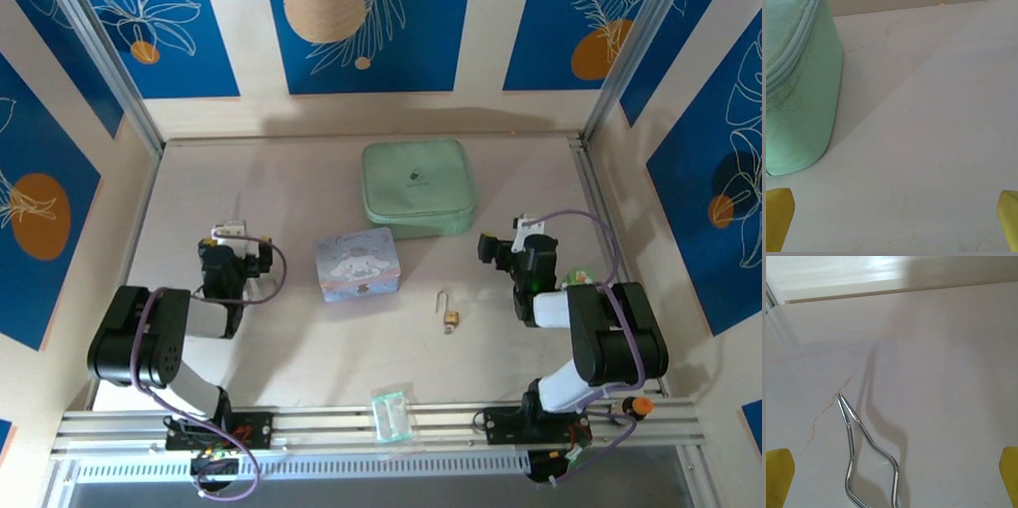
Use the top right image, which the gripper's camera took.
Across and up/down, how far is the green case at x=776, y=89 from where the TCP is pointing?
7.1 centimetres to the left; 3.8 centimetres up
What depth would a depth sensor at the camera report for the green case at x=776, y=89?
approx. 12.1 centimetres
